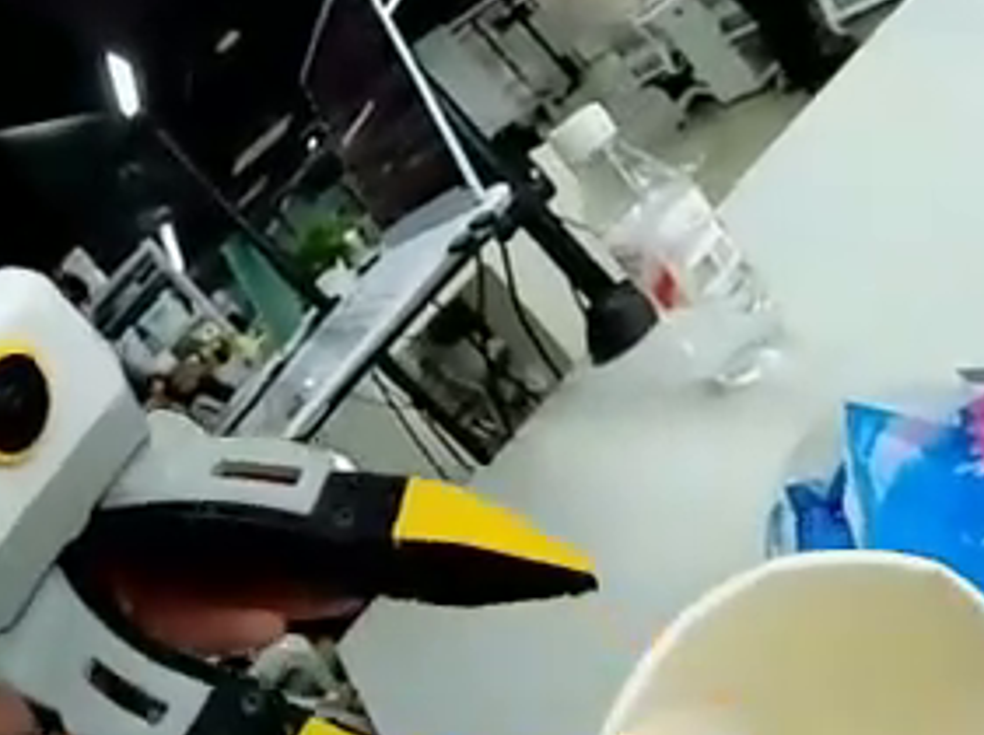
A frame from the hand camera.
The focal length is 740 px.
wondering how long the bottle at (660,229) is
Estimated 17.8 cm.

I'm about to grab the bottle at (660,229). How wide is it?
It measures about 5.9 cm.

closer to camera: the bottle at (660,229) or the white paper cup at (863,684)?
Closer: the white paper cup

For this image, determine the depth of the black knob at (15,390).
About 12.6 cm from the camera.

